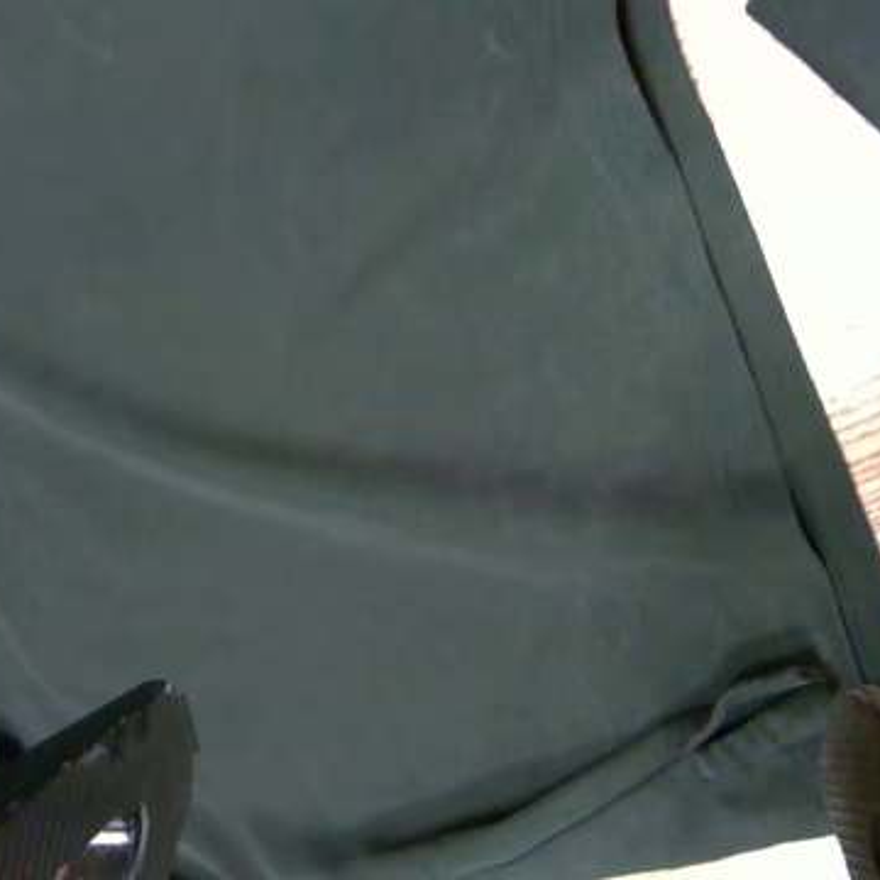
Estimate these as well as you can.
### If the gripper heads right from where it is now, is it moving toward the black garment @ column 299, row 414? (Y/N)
N

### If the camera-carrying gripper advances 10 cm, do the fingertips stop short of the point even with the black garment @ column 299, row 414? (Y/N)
Y

